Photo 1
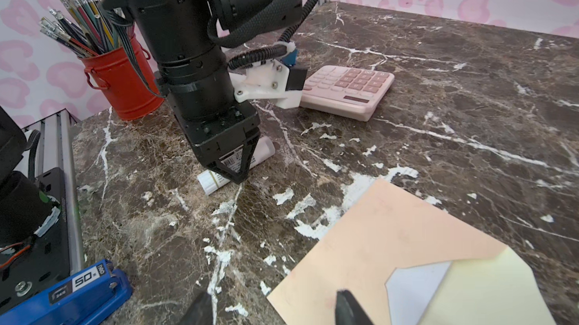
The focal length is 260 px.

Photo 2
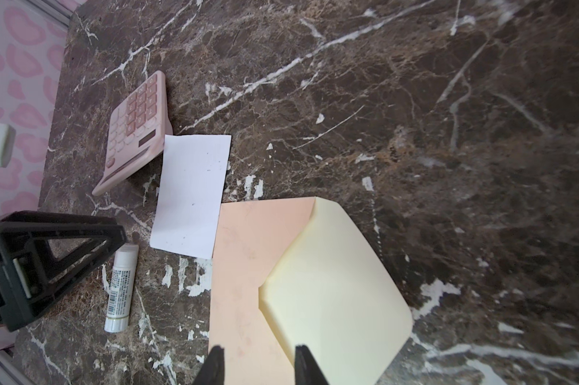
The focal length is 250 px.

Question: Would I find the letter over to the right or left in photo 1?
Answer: right

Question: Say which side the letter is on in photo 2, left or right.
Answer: left

